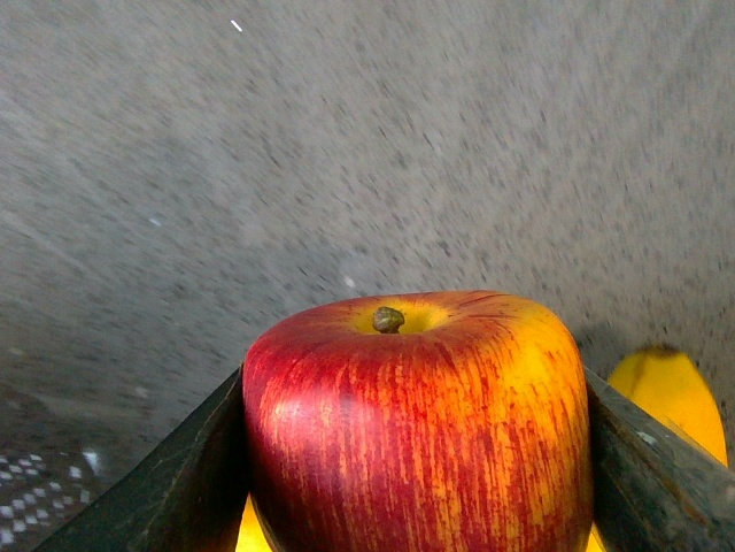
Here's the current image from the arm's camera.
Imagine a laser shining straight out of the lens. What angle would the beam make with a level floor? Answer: 67 deg
